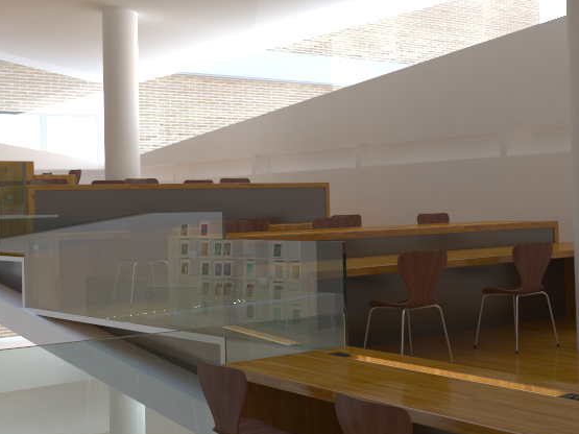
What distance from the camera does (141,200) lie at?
8.53 m

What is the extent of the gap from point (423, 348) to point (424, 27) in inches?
184

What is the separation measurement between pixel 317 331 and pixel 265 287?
694mm

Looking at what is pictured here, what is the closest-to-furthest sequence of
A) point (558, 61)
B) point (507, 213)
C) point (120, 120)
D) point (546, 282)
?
point (546, 282), point (558, 61), point (507, 213), point (120, 120)

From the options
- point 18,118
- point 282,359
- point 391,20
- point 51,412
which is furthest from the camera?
point 18,118

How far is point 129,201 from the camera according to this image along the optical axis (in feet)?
27.8

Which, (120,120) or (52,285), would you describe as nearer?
(52,285)

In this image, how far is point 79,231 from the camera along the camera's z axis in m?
7.15

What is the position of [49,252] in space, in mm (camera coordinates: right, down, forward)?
(-1911, 283, 7550)

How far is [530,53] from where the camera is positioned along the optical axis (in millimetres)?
8413

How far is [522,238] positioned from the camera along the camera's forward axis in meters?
7.32

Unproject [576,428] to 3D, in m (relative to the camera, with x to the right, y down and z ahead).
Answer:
(0.93, 0.68, 2.98)

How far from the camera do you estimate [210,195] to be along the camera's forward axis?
8943mm

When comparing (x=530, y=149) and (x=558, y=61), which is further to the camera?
(x=530, y=149)

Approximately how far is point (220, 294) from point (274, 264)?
22.9 inches

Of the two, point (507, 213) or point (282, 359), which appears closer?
point (282, 359)

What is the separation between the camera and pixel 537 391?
3.64m

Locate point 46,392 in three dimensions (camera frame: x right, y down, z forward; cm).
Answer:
(-104, 75, 410)

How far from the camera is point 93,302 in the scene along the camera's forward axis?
7.01m

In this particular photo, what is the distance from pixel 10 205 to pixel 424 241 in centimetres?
365

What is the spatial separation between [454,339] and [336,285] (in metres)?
1.86

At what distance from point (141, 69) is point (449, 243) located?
31.0 feet

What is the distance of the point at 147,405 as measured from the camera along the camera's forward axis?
4.33 meters
